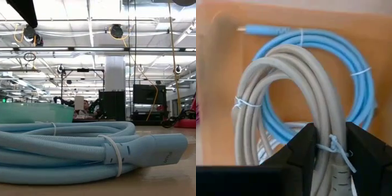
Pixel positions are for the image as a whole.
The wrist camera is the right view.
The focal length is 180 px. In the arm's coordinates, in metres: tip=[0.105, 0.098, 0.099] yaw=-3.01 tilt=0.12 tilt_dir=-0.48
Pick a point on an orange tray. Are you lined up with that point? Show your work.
Orange tray: at (299, 24)
Spot straight below the gripper: (328, 129)
Gap right in the picture ≈ -0.036 m
Gap up in the picture ≈ 0.072 m
Picture right, in the arm's axes = (cos(yaw), sin(yaw)) = (cos(-3.01), sin(-3.01)) = (-0.991, -0.131)
Picture up, in the arm's axes = (-sin(yaw), cos(yaw)) = (0.131, -0.991)
Move = gap right × picture right + gap up × picture up = -0.036 × (-0.991, -0.131) + 0.072 × (0.131, -0.991) = (0.045, -0.067) m
Goal = tip + move = (0.105, 0.098) + (0.045, -0.067) = (0.150, 0.031) m
Distance to move = √(0.045² + (-0.067)²) = 0.081 m
Lined up (within 0.02 m)? 0.081 ≥ 0.02, so no
